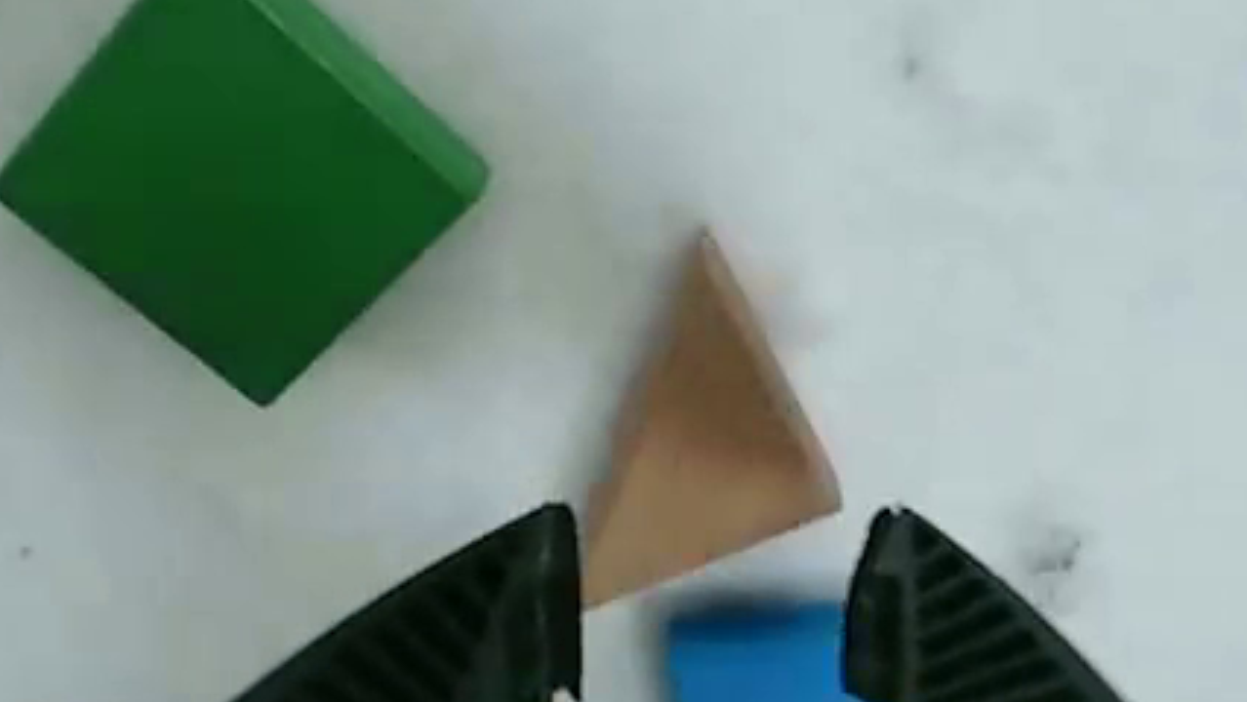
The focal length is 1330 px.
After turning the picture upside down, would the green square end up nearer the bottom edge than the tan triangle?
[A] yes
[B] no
[A] yes
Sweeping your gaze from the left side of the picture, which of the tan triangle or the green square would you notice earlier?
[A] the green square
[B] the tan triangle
[A] the green square
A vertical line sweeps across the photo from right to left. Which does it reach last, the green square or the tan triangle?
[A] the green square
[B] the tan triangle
[A] the green square
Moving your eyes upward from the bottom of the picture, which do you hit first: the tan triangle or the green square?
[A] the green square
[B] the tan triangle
[B] the tan triangle
